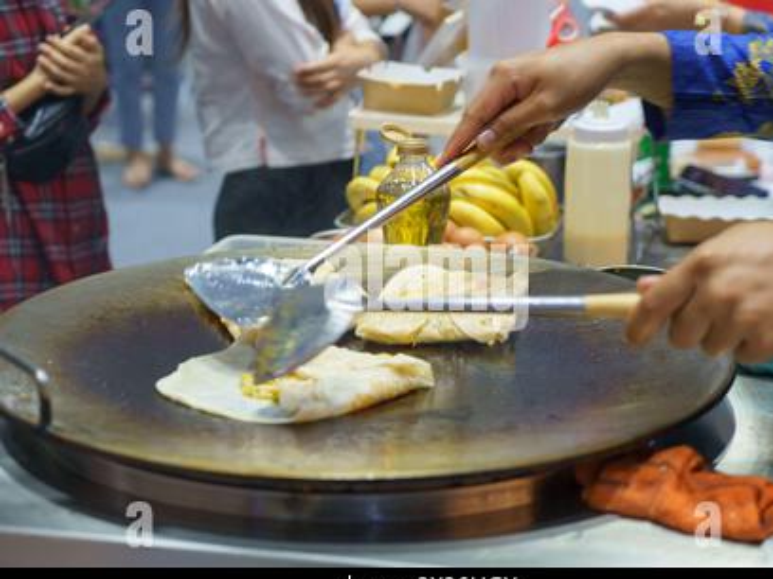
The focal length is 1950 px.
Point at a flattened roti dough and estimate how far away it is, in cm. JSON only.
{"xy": [298, 388], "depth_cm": 149.8}
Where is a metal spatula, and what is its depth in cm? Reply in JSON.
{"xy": [347, 301], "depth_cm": 152.8}
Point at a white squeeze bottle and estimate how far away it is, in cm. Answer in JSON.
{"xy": [599, 190], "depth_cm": 210.0}
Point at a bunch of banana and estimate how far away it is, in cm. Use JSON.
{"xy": [480, 197], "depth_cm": 210.6}
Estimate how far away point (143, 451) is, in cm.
141.9
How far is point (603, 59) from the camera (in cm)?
178.4
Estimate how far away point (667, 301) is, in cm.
140.4
